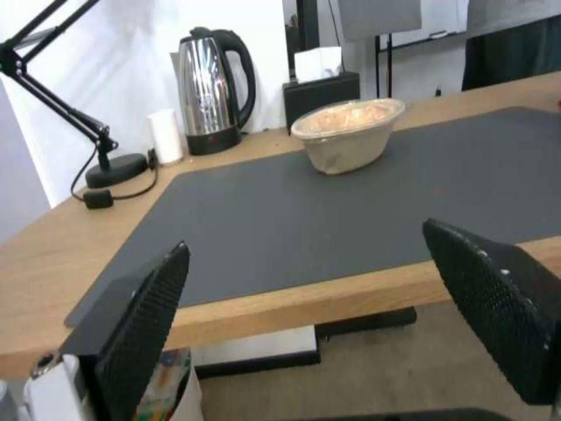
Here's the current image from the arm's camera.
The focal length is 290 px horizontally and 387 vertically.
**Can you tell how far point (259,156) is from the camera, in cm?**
Approx. 64.7 cm.

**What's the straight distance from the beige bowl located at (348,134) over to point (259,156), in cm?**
Approx. 26.9 cm.

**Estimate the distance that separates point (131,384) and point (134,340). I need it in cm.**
Approx. 0.9 cm.

